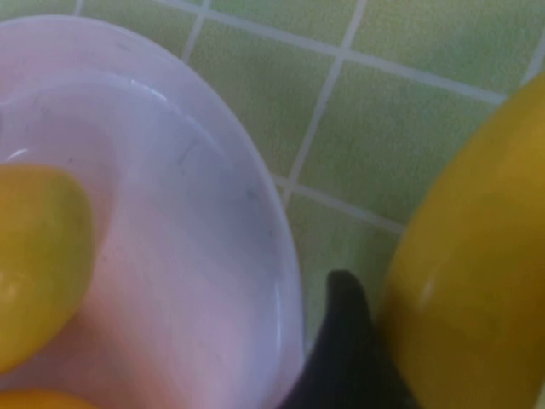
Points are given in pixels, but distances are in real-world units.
Measured point to point, point [476, 340] and point [407, 285] are 1.8cm apart.
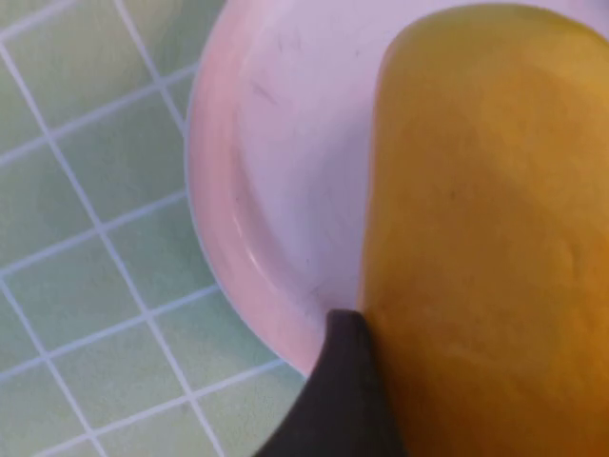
Measured point to point, point [334, 46] and point [244, 389] are 13.9cm apart.
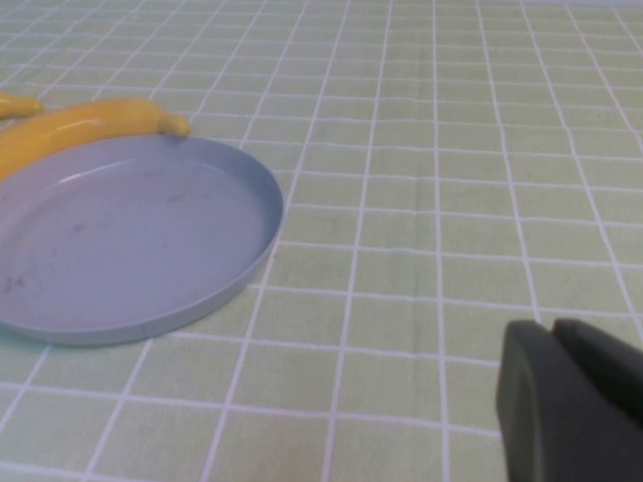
Measured point to point, point [210, 376] and point [163, 42] are 47.0cm apart.
